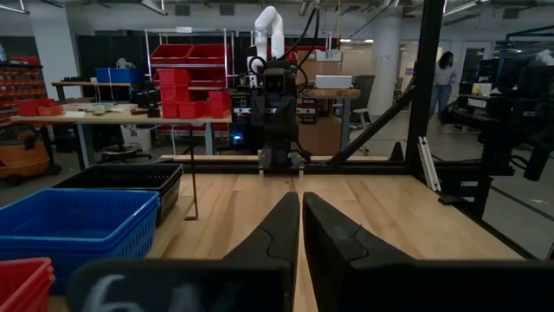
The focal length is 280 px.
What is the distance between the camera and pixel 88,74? 4.576 m
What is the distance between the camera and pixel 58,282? 0.276 m
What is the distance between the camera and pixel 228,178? 0.765 m
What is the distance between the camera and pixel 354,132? 4.225 m
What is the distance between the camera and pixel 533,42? 4.615 m
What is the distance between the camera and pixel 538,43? 4.607 m
